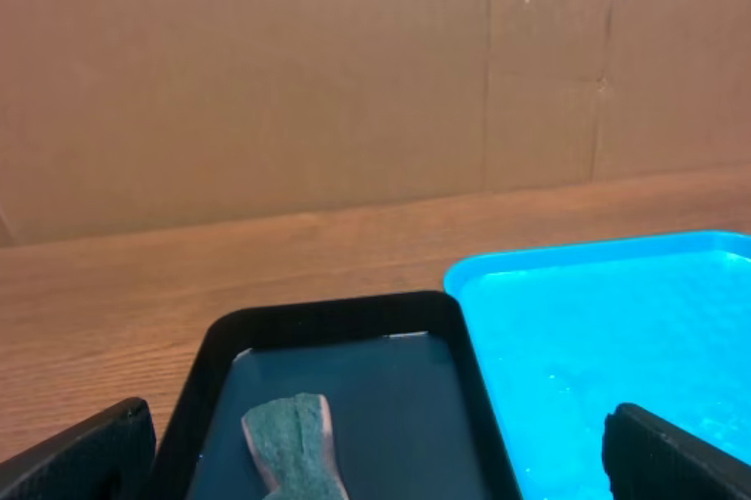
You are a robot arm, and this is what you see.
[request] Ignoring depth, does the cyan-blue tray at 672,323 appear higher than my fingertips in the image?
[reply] yes
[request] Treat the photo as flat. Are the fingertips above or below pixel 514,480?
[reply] above
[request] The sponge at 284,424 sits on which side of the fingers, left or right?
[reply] left
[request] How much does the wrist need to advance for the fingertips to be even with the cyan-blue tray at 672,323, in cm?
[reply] about 23.2 centimeters
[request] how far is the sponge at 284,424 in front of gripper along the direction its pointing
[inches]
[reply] about 5.3 inches
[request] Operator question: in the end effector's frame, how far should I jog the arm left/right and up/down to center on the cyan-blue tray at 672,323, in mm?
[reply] 229 millimeters to the right, 132 millimeters down
